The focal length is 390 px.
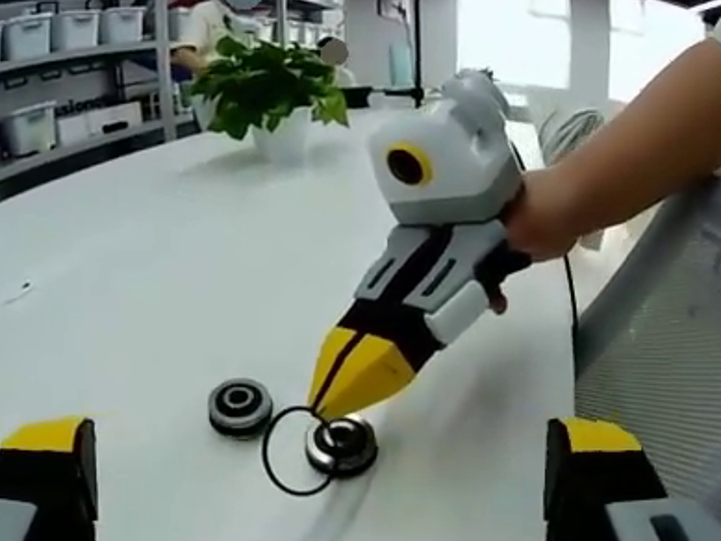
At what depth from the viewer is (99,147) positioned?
2207 mm

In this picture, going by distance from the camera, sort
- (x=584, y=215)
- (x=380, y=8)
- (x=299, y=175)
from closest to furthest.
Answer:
(x=584, y=215) → (x=299, y=175) → (x=380, y=8)

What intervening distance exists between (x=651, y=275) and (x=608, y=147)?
0.129 m

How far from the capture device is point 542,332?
1.081 ft

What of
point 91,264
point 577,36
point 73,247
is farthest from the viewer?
point 577,36

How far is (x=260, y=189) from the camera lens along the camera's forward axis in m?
0.680

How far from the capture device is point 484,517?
0.598ft

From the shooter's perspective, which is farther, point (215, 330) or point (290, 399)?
point (215, 330)

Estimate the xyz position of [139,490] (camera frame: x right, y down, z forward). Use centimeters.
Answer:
(-13.0, 13.6, 18.3)

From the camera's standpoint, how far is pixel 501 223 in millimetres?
197

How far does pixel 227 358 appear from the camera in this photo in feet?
0.973

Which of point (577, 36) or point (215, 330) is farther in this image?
point (577, 36)

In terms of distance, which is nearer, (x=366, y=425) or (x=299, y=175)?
(x=366, y=425)

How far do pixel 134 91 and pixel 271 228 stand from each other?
2.727 metres

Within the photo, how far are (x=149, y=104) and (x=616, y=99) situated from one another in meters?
5.662

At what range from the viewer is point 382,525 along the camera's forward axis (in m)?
0.182

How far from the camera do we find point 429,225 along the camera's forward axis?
0.234 metres

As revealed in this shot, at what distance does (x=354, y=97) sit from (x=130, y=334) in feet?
6.287

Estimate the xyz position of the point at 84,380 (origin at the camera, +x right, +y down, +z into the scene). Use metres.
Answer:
(-0.222, 0.095, 0.253)

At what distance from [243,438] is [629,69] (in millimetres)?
6155

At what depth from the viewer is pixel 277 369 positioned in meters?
0.289

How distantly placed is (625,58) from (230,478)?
20.324ft

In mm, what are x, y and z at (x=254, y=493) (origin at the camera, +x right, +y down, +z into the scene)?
(-59, 131, 195)
